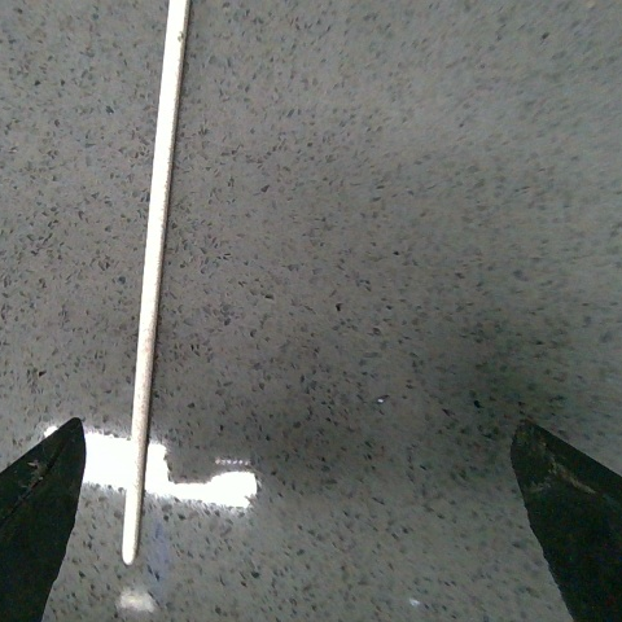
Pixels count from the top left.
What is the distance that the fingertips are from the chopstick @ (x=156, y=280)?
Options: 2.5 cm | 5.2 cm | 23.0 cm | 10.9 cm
10.9 cm
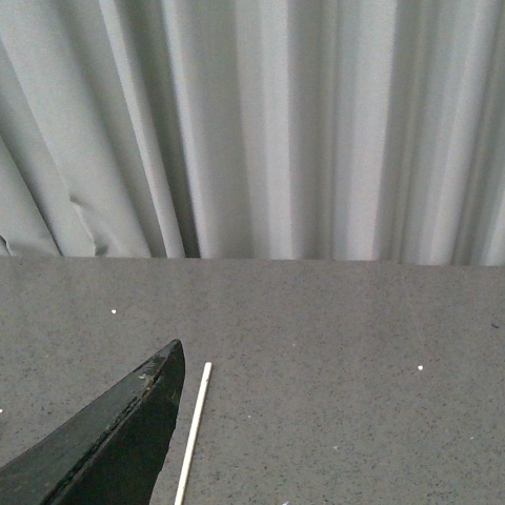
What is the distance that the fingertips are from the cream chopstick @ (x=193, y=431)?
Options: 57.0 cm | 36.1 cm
36.1 cm
